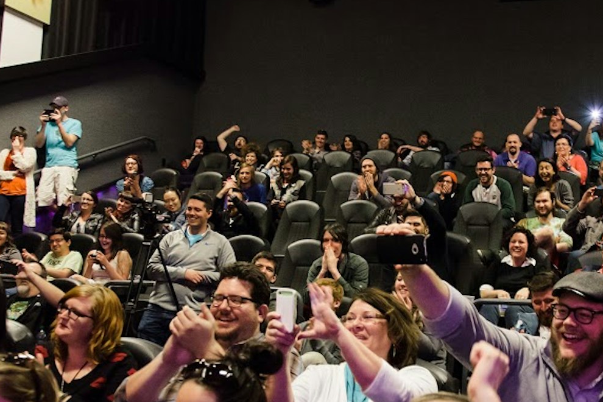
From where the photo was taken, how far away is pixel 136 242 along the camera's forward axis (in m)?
6.73

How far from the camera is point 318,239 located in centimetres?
664

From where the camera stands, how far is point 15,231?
830 cm

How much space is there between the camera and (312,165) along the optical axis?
9.11m

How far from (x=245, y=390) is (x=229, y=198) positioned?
5310mm

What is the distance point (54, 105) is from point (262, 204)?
2.36m

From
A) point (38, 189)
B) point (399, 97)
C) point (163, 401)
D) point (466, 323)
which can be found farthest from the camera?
point (399, 97)

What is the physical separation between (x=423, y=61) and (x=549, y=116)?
1.95 m

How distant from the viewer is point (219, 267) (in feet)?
18.0

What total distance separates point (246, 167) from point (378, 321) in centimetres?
562

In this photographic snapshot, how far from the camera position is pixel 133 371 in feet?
9.09

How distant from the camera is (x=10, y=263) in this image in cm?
605

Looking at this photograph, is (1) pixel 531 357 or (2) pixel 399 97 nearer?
(1) pixel 531 357

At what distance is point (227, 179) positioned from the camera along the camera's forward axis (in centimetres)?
802

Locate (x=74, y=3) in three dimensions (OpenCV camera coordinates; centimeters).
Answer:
(-252, -221, 1037)

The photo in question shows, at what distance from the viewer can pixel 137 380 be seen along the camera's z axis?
2414mm

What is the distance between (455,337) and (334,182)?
5.89 meters

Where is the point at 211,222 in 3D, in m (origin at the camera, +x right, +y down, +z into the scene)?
(-0.72, 0.18, 7.20)

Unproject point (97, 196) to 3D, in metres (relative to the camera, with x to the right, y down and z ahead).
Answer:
(-2.19, -0.04, 9.84)

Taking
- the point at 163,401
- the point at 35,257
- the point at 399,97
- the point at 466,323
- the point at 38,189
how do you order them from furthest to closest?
the point at 399,97 → the point at 38,189 → the point at 35,257 → the point at 163,401 → the point at 466,323

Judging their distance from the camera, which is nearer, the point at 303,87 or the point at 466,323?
the point at 466,323

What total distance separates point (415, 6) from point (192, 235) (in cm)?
690

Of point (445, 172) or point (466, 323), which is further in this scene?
point (445, 172)
